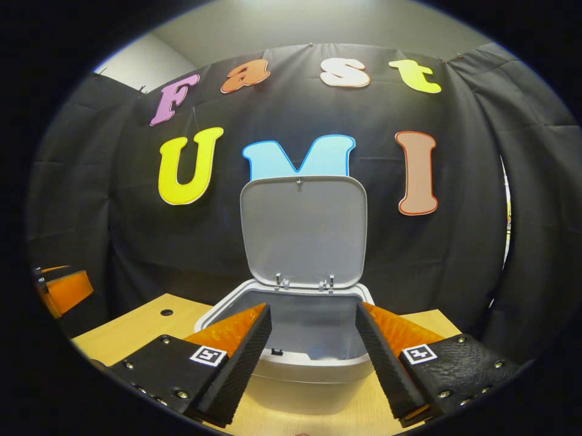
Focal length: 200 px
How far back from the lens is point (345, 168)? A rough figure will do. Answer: The depth is 50 centimeters.
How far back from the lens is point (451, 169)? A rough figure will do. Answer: The depth is 45 centimeters.
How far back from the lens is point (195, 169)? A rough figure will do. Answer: The depth is 60 centimeters.
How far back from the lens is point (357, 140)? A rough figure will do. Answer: The depth is 50 centimeters.
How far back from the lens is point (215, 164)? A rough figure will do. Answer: The depth is 59 centimeters.
